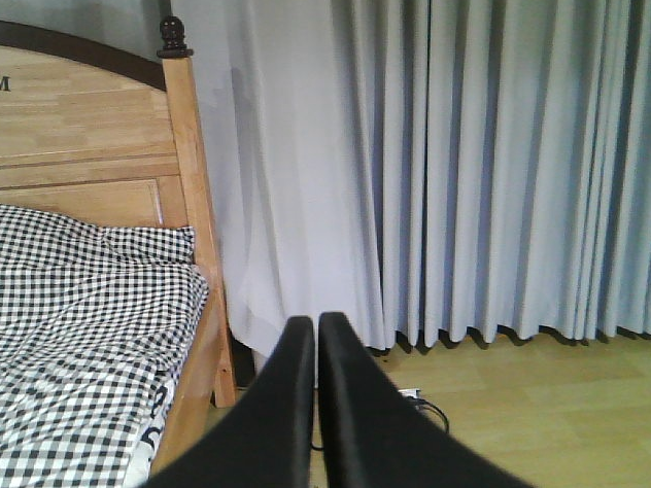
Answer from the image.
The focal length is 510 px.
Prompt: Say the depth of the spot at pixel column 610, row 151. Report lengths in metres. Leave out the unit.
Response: 1.60

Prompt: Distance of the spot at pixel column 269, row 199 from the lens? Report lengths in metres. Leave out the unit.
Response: 1.43

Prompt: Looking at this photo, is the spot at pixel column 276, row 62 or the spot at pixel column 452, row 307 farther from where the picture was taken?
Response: spot at pixel column 452, row 307

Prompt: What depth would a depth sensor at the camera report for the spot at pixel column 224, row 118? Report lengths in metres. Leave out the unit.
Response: 1.44

